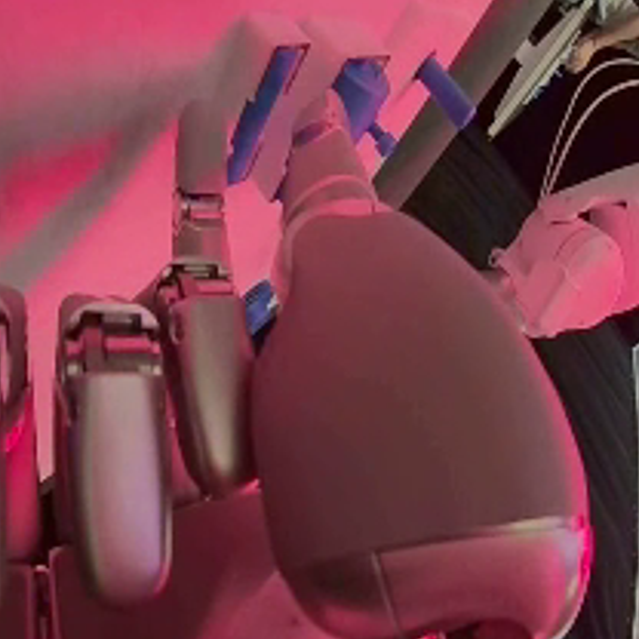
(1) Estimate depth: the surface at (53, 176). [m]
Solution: The surface at (53, 176) sits about 0.095 m away.
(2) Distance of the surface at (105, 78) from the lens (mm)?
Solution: Estimated at 87 mm.
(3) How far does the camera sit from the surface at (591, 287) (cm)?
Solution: I'd estimate 35.8 cm.
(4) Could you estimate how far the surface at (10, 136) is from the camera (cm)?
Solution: Estimated at 7.5 cm.
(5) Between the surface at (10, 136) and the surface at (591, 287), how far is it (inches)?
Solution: 17.3 in
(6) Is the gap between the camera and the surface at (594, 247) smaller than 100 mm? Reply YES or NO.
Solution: NO
